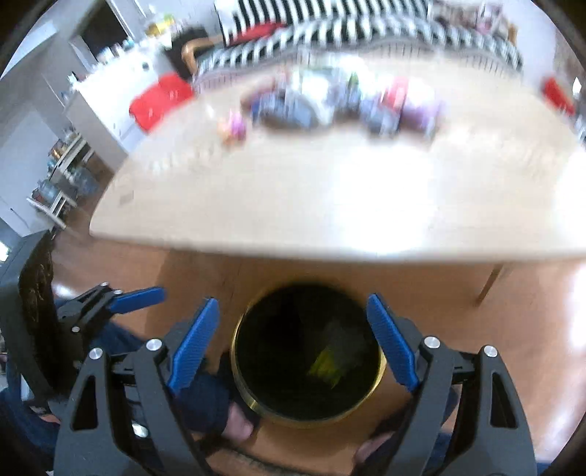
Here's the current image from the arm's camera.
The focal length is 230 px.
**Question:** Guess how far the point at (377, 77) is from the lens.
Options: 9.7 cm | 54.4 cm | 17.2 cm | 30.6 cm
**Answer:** 30.6 cm

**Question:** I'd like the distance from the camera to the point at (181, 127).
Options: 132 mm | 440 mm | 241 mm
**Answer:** 440 mm

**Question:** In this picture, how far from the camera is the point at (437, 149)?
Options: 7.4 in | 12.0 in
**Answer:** 7.4 in

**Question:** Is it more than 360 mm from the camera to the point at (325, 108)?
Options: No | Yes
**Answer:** No

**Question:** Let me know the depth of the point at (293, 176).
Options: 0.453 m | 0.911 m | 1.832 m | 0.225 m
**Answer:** 0.225 m

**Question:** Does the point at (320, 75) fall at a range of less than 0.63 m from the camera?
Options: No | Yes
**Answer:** Yes

